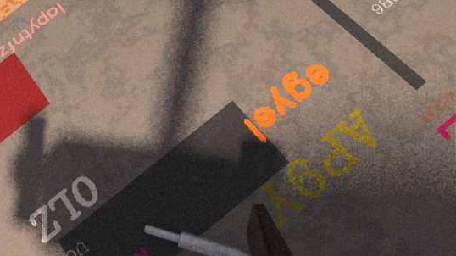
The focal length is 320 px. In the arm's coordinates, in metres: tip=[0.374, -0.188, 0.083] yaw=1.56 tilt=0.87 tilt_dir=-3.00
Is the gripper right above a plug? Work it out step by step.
Plug: at (202, 246)
Going straight down, the gripper lands at: (145, 218)
Offset right in the picture ≈ 0.030 m
Offset up in the picture ≈ -0.013 m
Picture right, in the arm's axes = (cos(yaw), sin(yaw)) = (cos(1.56), sin(1.56)) = (0.011, 1.000)
Picture up, in the arm's axes = (-sin(yaw), cos(yaw)) = (-1.000, 0.011)
Move = offset right × picture right + offset up × picture up = 0.030 × (0.011, 1.000) + (-0.013) × (-1.000, 0.011) = (0.013, 0.030) m
Target = tip + move = (0.374, -0.188) + (0.013, 0.030) = (0.387, -0.158) m
Distance to move = √(0.013² + 0.030²) = 0.033 m
Lined up (within 0.02 m)? 0.033 ≥ 0.02, so no
